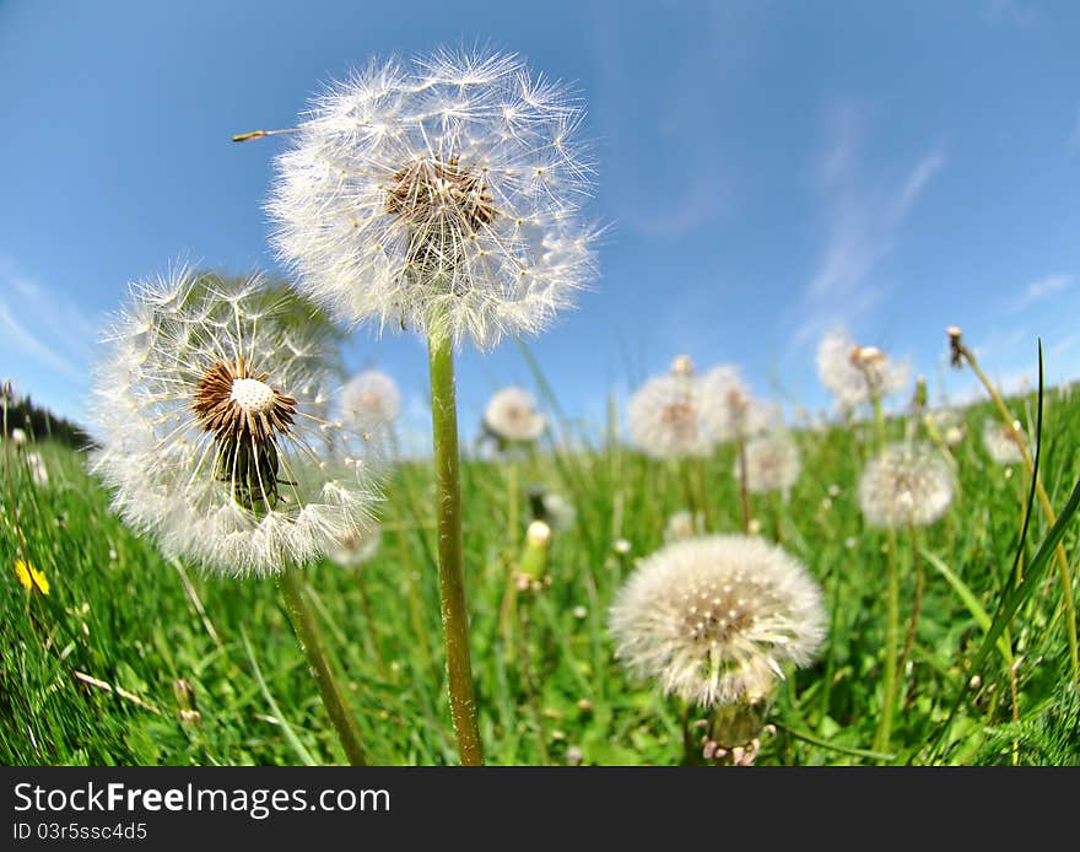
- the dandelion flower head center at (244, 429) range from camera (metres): 0.13
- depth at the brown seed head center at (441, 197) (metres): 0.13
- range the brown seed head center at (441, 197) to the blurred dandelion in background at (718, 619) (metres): 0.09
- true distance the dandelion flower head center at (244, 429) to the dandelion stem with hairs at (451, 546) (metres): 0.03
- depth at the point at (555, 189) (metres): 0.14
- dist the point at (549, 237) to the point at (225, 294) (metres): 0.05
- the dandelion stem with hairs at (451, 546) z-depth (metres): 0.13
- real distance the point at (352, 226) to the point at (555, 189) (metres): 0.03
